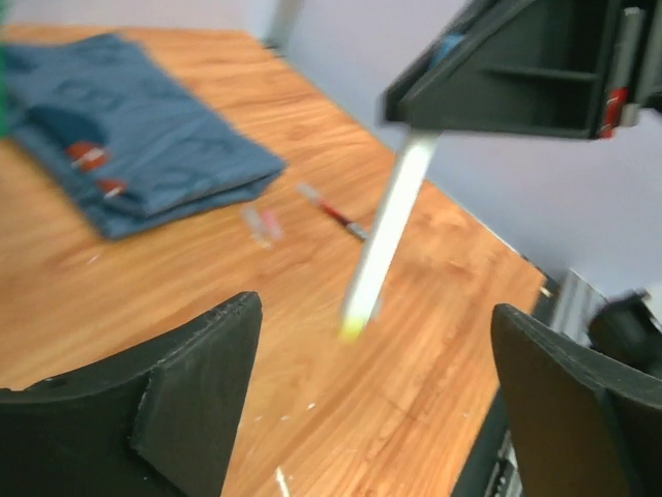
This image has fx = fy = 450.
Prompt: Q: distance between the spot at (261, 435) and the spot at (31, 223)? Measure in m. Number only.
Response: 0.255

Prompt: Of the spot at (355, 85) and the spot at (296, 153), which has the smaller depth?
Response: spot at (296, 153)

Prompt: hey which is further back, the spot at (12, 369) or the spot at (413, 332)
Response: spot at (413, 332)

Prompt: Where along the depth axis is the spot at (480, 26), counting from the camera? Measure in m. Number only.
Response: 0.159

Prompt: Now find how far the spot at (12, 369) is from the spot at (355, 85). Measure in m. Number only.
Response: 0.735

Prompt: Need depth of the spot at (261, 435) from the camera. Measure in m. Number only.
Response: 0.341

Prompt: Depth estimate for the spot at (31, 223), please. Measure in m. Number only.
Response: 0.389

